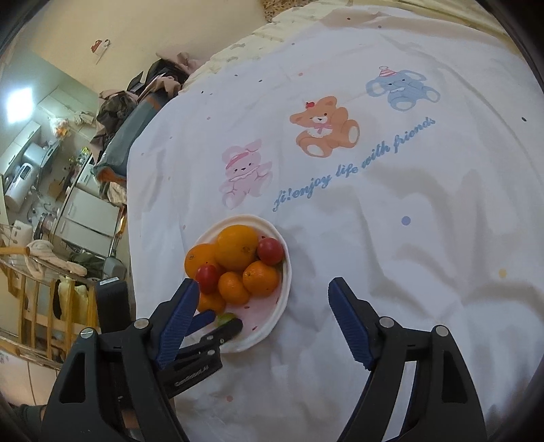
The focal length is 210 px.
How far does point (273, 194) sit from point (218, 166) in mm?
171

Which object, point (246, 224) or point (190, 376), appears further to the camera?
point (246, 224)

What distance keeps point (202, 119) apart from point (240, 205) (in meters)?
0.347

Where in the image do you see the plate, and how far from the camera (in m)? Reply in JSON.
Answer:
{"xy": [284, 292], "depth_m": 0.225}

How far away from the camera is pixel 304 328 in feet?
0.697

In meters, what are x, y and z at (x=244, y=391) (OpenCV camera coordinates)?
(-0.025, 0.209, 0.204)

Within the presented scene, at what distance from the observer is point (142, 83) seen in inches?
36.95

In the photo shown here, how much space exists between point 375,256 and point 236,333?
0.562ft

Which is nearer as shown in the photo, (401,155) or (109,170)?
(401,155)

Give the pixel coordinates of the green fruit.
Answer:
[226,318]

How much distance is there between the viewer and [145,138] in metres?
0.552

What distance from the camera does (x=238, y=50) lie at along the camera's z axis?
0.664m

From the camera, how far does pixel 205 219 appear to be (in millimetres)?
372

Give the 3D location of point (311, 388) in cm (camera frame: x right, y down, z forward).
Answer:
(4.9, 16.7, 16.6)

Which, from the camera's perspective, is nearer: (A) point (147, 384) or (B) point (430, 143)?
(A) point (147, 384)

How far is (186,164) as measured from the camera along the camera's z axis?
0.482 metres

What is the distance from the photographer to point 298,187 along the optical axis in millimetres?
282

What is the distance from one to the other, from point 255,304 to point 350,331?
195 mm

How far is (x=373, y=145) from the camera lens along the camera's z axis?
0.772 feet
